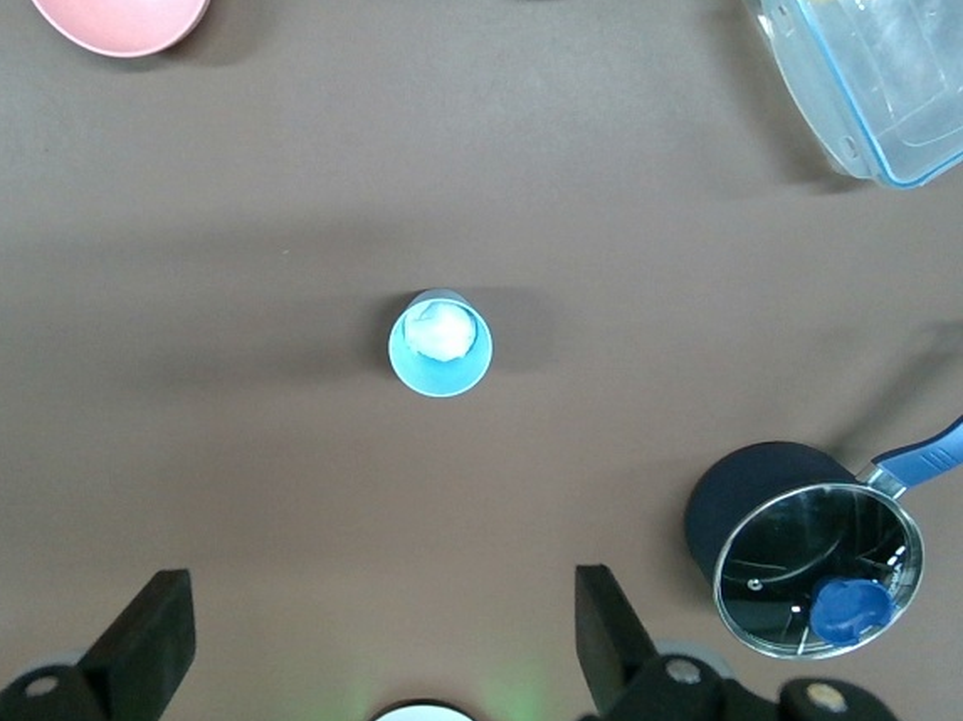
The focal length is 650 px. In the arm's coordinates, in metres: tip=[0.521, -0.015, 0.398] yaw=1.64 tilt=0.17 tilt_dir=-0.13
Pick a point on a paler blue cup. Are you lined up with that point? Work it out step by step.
Paler blue cup: at (441, 345)
Spot straight below the gripper: (428, 272)
Offset right in the image ≈ 0.010 m
Offset up in the image ≈ -0.058 m
Image right, in the arm's axes = (cos(yaw), sin(yaw)) = (cos(1.64), sin(1.64)) = (-0.069, 0.998)
Image up, in the arm's axes = (-sin(yaw), cos(yaw)) = (-0.998, -0.069)
Move = offset right × image right + offset up × image up = 0.010 × (-0.069, 0.998) + (-0.058) × (-0.998, -0.069) = (0.057, 0.014) m
New position = tip + move = (0.521, -0.015) + (0.057, 0.014) = (0.578, -0.001) m
Distance to move = √(0.057² + 0.014²) = 0.059 m
Lined up (within 0.02 m)? 0.059 ≥ 0.02, so no
